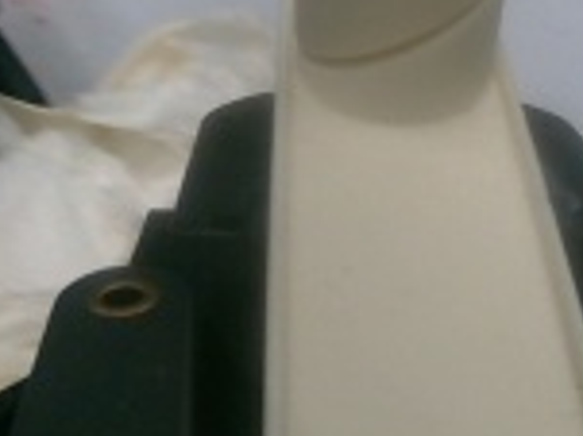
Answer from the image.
The distance from the camera to the point at (527, 179) is 8.7 cm.
Looking through the camera, the point at (554, 1) is about 36.9 cm away.
From the lens, the point at (399, 376) is about 7.3 cm away.
From the viewpoint of this photo, the point at (465, 187) is 8.7 cm away.
The distance separating the point at (465, 187) and the point at (314, 283) is roughly 2.0 cm.
The estimated depth of the point at (314, 283) from the camera is 8.0 cm.
The camera sees the point at (457, 17) at a depth of 9.2 cm.
The point at (333, 302) sits 7.9 cm from the camera.
